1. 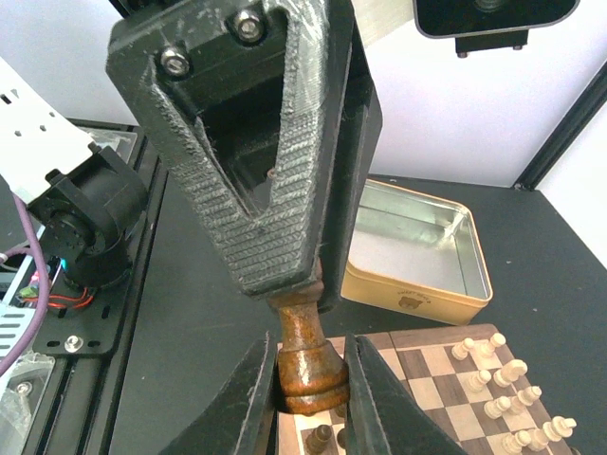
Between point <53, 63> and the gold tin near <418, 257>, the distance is 61 cm.
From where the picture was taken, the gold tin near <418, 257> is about 54 cm away.
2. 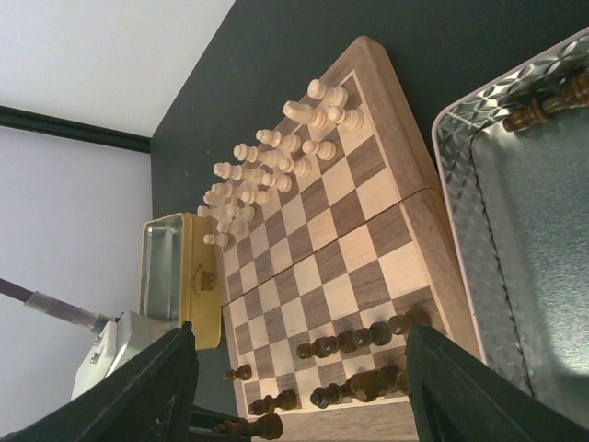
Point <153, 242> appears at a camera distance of 61 cm.
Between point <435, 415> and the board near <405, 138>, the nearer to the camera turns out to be point <435, 415>.
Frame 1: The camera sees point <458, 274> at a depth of 53 cm.
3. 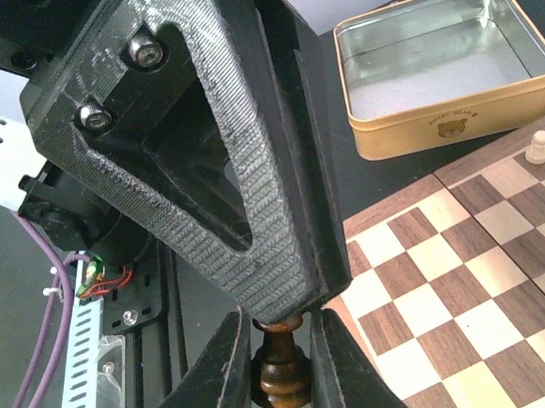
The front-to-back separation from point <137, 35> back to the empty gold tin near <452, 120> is 28 cm.
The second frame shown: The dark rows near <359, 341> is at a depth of 23 cm.
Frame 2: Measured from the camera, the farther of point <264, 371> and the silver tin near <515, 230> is point <264, 371>.
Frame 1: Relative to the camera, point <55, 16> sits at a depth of 50 cm.
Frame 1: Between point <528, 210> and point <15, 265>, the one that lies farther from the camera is point <528, 210>.
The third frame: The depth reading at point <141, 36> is 8 cm.
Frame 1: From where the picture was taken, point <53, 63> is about 54 cm away.
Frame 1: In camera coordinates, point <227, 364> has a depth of 37 cm.
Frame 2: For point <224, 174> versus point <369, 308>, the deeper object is point <224, 174>.
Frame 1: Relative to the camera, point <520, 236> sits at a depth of 63 cm.
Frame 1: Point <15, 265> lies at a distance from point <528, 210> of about 80 cm.
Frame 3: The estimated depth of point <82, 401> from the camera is 36 cm.
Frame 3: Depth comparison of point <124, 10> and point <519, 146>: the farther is point <519, 146>.
